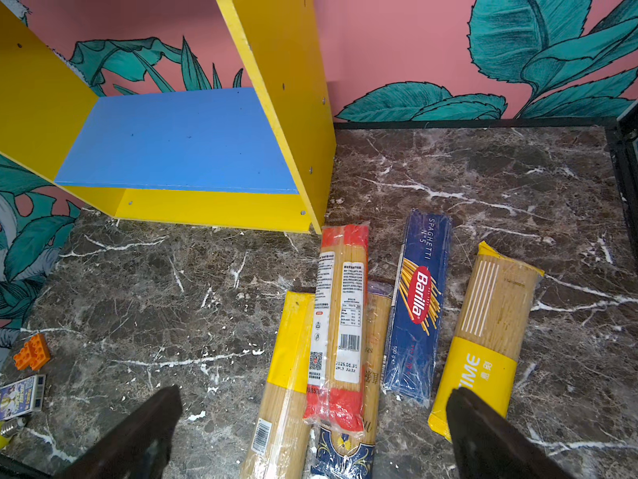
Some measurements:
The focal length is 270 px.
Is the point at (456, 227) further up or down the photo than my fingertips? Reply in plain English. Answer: In the photo, the point at (456, 227) appears further up.
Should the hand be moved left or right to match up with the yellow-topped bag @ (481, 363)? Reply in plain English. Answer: Relative to the gripper, the yellow-topped bag @ (481, 363) is on the right.
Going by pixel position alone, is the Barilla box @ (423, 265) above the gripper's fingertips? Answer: Yes.
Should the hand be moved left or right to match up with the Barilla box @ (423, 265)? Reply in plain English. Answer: Relative to the gripper, the Barilla box @ (423, 265) is on the right.
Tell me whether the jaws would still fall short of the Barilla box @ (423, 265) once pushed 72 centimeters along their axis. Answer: No.
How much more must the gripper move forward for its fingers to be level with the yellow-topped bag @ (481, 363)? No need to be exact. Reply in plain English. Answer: The yellow-topped bag @ (481, 363) lies ahead of the gripper tips, along the gripper axis, by 20 centimeters.
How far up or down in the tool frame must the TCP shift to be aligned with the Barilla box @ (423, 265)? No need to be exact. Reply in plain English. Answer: The up/down move of the end effector in its own frame that lines it up with the Barilla box @ (423, 265) is 12 centimeters down.
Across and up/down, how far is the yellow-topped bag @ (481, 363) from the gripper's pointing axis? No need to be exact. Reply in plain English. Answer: The in-plane displacement from the gripper axis to the yellow-topped bag @ (481, 363) amounts to 23 centimeters right and 21 centimeters down.
